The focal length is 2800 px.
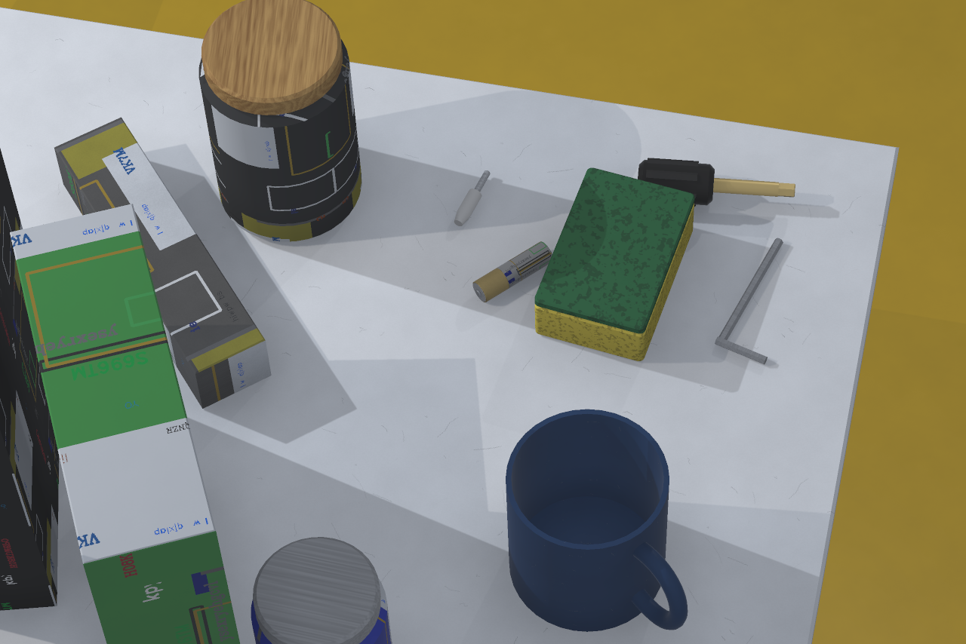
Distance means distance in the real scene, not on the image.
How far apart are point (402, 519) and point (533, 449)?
4.20 inches

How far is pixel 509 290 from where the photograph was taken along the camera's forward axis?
5.480 ft

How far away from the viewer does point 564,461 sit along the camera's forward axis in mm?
1549

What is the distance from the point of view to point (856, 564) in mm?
2364

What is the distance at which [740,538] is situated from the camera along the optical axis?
157.0 centimetres

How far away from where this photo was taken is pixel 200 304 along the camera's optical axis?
63.93 inches

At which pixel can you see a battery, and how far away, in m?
(512, 271), 1.662 m

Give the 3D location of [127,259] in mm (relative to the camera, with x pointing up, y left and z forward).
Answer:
(31, 173, 1358)

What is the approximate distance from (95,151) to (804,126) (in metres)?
1.085

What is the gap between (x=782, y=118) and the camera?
103.78 inches

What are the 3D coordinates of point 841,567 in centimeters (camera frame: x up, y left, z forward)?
(-20.8, -30.3, 236.3)

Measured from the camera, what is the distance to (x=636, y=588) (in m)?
1.517

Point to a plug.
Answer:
(470,201)

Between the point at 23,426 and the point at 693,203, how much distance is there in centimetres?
43.2

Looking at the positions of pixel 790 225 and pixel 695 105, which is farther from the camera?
pixel 695 105

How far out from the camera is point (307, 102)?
1592mm

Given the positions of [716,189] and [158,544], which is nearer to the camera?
[158,544]

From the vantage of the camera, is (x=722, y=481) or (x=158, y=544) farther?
(x=722, y=481)

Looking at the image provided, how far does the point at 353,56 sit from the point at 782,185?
1066mm
